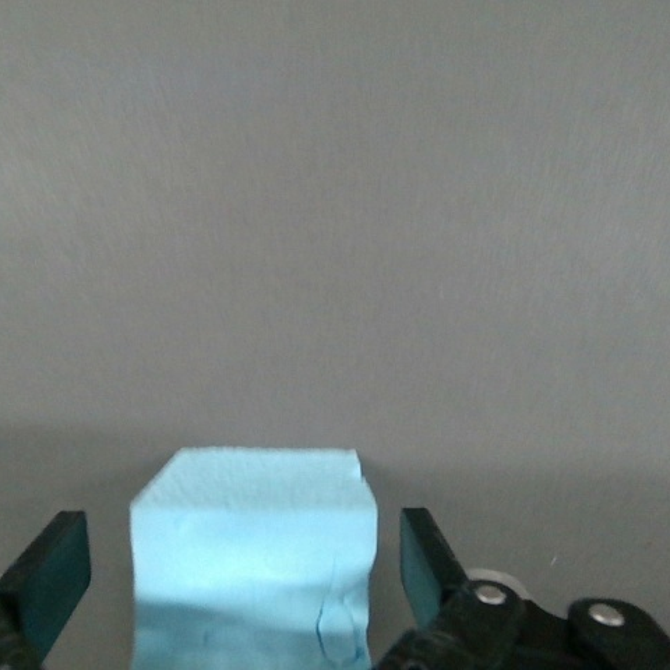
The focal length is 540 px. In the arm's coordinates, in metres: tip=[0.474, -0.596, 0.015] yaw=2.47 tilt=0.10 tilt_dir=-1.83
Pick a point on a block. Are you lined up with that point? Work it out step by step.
Block: pixel (250, 560)
Spot straight below the gripper: (246, 545)
Error right in the picture ≈ 0.004 m
Error up in the picture ≈ 0.007 m (as if seen from straight overhead; perspective puts the point's pixel below the landing spot)
Picture right, in the arm's axes = (cos(yaw), sin(yaw)) = (cos(2.47), sin(2.47)) = (-0.783, 0.622)
Picture up, in the arm's axes = (-sin(yaw), cos(yaw)) = (-0.622, -0.783)
Move = error right × picture right + error up × picture up = 0.004 × (-0.783, 0.622) + 0.007 × (-0.622, -0.783) = (-0.007, -0.003) m
Goal = tip + move = (0.474, -0.596) + (-0.007, -0.003) = (0.467, -0.599) m
Distance to move = √((-0.007)² + (-0.003)²) = 0.008 m
Lined up (within 0.02 m)? 0.008 < 0.02, so yes
